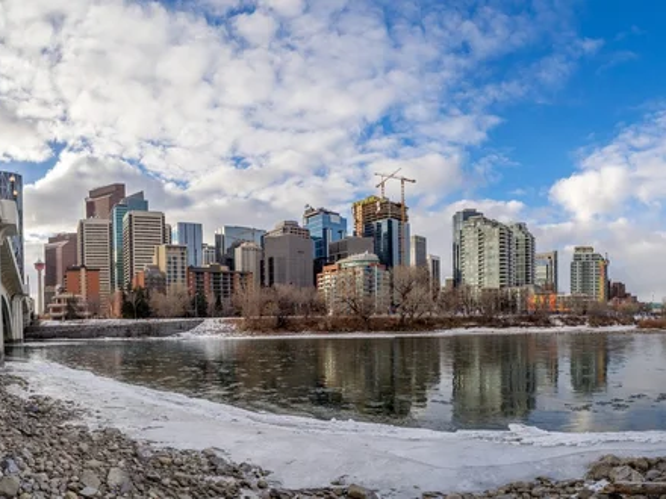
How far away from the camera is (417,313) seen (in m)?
76.4

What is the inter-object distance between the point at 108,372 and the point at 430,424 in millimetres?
19897

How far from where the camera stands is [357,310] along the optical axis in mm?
73366

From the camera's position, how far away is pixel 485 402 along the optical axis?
1721 cm

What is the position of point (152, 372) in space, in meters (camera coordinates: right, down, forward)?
(-9.44, 6.46, 27.44)

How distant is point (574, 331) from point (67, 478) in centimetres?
7190

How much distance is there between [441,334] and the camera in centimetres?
6322

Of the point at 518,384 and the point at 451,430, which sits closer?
the point at 451,430

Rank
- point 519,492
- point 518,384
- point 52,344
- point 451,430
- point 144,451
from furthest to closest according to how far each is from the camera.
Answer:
point 52,344 → point 518,384 → point 451,430 → point 144,451 → point 519,492

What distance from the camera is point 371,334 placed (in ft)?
207

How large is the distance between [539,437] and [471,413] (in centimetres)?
399

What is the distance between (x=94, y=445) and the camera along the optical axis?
8.83 meters

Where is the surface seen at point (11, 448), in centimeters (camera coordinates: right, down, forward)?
(-485, 301, 797)

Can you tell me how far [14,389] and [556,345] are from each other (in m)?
39.9

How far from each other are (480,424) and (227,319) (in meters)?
67.9

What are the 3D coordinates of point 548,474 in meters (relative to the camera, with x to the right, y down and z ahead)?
(3.30, 3.43, 7.84)

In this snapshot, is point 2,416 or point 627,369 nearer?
point 2,416

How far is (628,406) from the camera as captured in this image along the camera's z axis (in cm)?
1657

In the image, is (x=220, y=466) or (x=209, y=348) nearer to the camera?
(x=220, y=466)

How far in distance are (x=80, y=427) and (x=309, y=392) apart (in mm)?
10144

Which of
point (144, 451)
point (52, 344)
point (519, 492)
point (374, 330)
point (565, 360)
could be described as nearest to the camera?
point (519, 492)

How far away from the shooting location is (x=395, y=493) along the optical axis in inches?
284

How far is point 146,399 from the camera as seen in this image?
15704 millimetres
